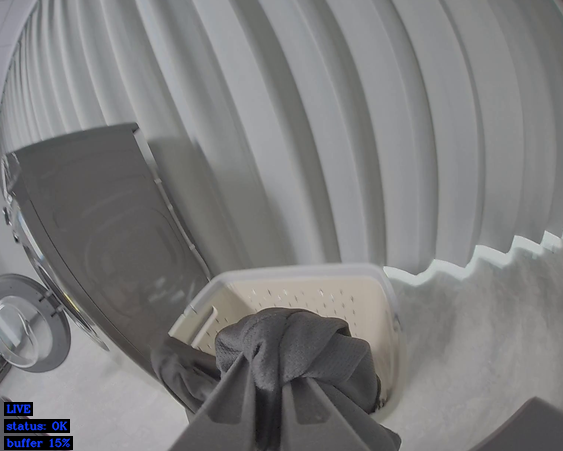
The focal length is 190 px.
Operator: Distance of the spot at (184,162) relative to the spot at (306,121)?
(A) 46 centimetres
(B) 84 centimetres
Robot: A
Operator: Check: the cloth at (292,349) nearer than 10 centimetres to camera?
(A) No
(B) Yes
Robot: B
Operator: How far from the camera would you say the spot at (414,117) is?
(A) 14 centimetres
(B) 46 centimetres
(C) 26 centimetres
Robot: B
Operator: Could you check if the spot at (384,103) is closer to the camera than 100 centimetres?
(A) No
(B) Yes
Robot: B
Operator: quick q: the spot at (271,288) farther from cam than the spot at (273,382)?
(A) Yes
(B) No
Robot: A
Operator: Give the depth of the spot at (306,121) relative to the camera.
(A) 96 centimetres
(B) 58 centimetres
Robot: B
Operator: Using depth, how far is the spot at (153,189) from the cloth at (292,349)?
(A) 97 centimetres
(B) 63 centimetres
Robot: B
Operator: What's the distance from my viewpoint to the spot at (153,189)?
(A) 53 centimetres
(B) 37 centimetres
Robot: A
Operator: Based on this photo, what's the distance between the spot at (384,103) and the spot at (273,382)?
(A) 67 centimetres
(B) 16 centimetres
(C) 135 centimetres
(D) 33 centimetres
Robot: A
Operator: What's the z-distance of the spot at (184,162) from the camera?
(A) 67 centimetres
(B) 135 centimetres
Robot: A
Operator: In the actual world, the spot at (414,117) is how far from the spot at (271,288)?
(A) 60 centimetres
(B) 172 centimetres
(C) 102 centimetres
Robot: A
